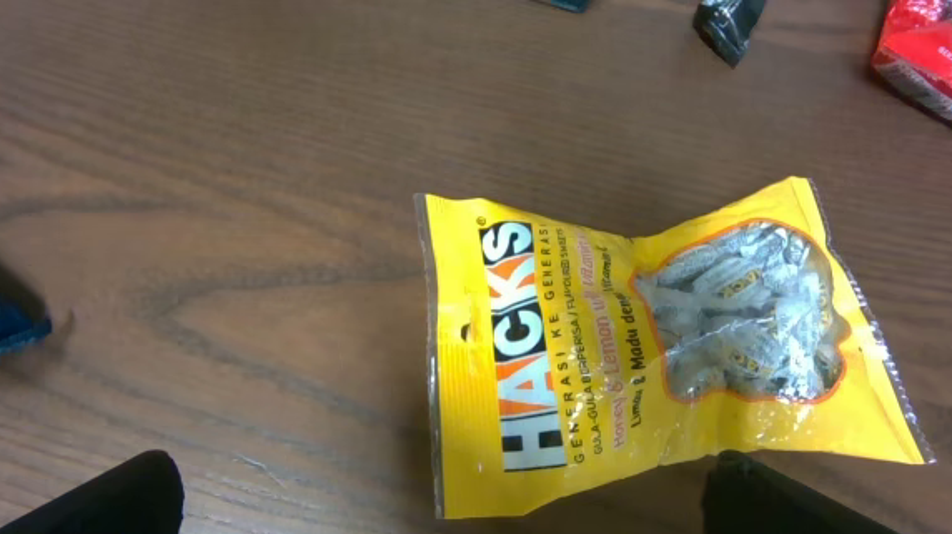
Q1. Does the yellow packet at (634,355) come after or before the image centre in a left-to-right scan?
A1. After

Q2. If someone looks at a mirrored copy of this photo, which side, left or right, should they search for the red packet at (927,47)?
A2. Left

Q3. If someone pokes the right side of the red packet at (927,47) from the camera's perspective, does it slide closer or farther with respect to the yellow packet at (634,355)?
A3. Closer

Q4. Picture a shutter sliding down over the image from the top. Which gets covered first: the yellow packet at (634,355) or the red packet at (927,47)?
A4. The red packet

